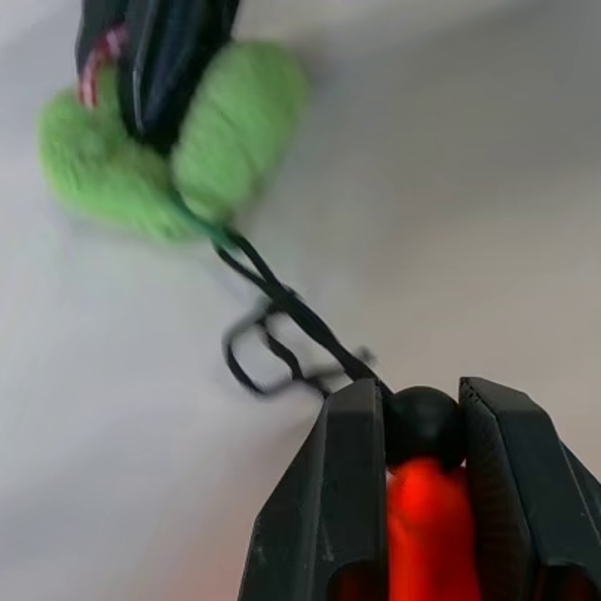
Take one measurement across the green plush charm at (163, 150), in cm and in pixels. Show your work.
Physical span ≈ 6.6 cm
Opposite edges: (47, 175), (295, 124)
Apparent span = √((295 − 47)² + (175 − 124)²) = 253 px
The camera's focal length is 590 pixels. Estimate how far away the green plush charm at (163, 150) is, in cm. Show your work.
Distance = focal length × physical span / apparent span = 590 × 6.6 / 253 = 15.4 cm
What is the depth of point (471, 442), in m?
0.089
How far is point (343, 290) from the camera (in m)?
0.147
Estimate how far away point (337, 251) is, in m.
0.153
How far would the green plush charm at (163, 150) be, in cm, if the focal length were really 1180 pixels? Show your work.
Distance = focal length × physical span / apparent span = 1180 × 6.6 / 253 = 30.8 cm
